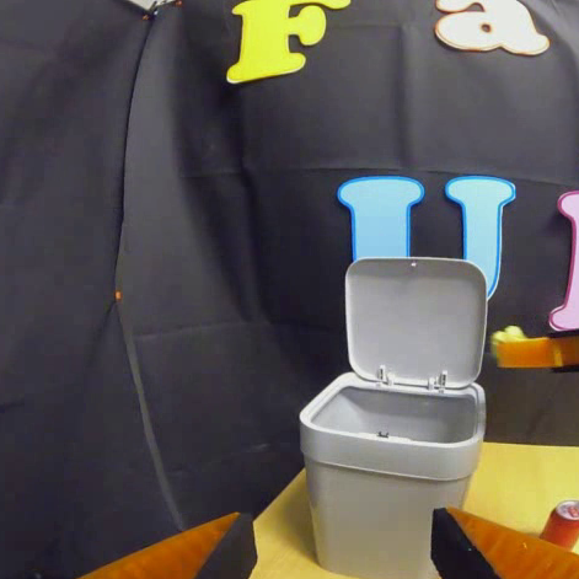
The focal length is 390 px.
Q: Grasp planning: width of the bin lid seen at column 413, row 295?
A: 19.0 centimetres
